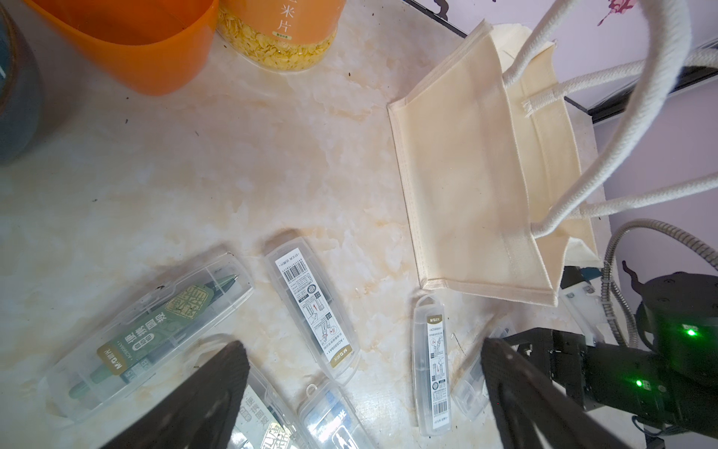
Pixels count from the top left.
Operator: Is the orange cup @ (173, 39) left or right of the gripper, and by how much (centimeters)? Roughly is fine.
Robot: 13 centimeters left
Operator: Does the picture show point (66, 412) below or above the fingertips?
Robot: Below
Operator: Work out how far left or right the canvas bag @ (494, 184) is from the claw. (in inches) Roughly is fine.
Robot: 5 inches right
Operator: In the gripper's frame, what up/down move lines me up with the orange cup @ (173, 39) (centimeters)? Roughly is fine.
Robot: 11 centimeters up
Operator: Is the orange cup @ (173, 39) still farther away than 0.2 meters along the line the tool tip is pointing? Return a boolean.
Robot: False
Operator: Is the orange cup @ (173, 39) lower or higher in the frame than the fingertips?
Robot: Higher
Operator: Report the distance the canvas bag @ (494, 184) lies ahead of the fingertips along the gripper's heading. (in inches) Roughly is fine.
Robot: 6 inches
